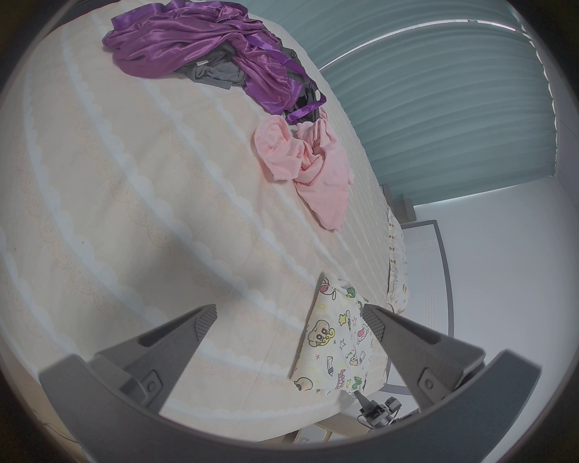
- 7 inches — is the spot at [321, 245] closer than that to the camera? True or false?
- False.
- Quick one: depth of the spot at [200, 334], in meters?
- 0.072 meters.
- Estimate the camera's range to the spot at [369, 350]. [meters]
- 0.320 meters.
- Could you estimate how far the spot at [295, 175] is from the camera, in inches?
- 9.2 inches.
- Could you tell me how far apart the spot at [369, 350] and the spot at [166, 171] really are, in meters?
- 0.538 meters.
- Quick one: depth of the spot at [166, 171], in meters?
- 0.128 meters.
